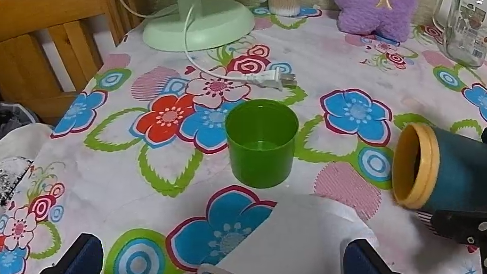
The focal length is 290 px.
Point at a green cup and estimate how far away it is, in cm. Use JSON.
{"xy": [261, 128], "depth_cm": 22.4}
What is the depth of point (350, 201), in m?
0.202
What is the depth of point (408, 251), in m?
0.167
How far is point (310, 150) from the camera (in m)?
0.238
